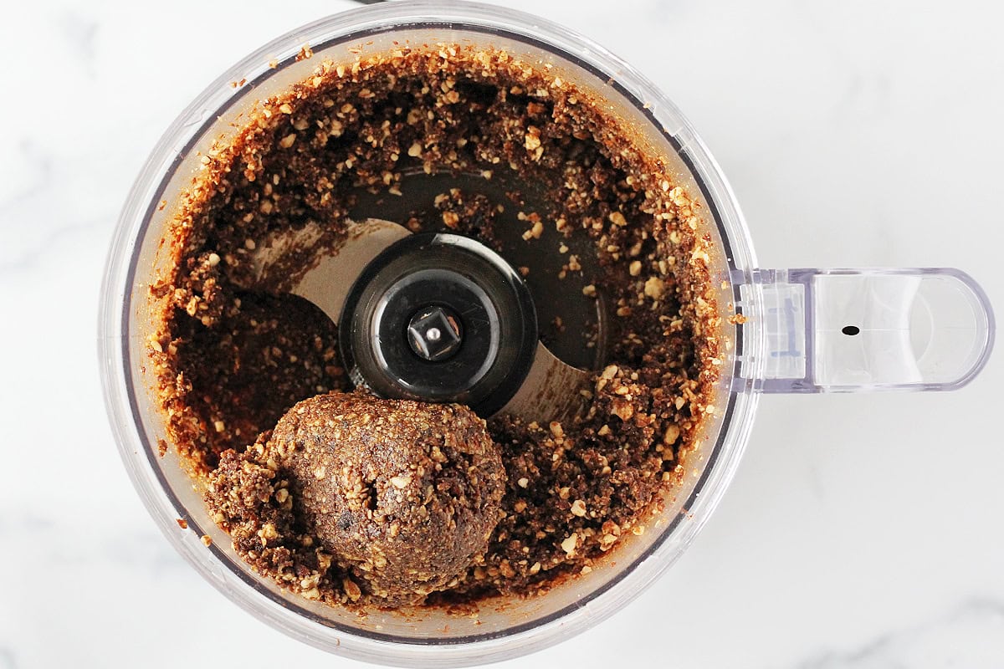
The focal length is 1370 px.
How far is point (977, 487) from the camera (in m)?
0.46
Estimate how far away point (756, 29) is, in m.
0.45
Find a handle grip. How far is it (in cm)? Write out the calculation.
Position in the image: (863, 330)
Endpoints: (744, 332), (993, 328)
Size in the image = √((993 - 744)² + (332 - 328)²) = 249 px
Real size ≈ 6.9 cm
Distance from the camera = focal length × real size / size in the image = 1370 × 6.9 / 249 = 38.0 cm
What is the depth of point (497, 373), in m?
0.44
